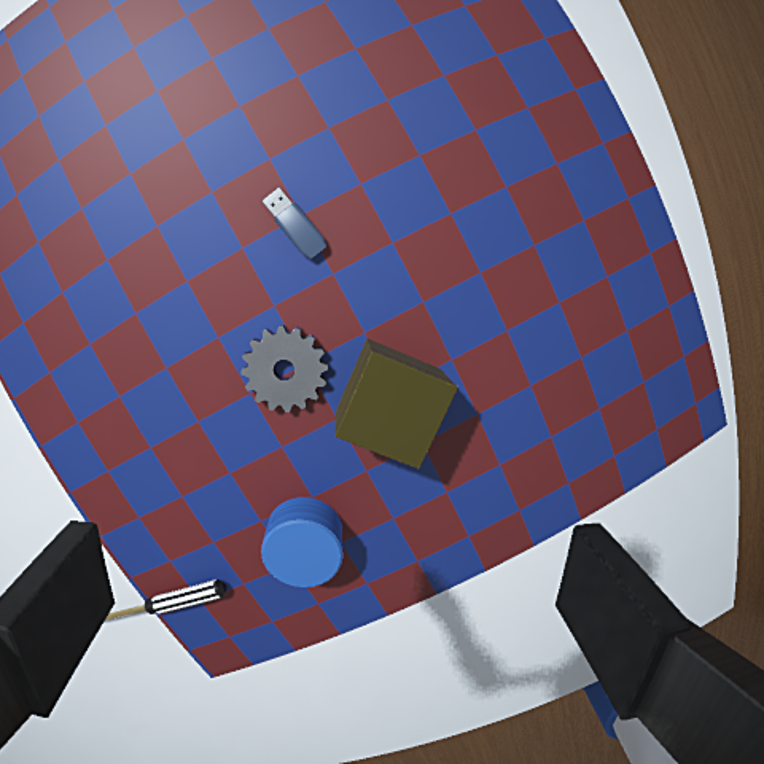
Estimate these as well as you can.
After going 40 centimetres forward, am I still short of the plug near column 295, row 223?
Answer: Nope.
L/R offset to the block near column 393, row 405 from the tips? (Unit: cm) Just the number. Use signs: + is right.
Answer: +2.8
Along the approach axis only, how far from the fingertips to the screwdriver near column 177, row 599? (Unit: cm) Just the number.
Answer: 18.1
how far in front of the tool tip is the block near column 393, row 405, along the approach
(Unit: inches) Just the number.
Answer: 5.8
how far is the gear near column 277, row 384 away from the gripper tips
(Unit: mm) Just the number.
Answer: 188
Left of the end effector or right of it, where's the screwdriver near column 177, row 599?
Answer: left
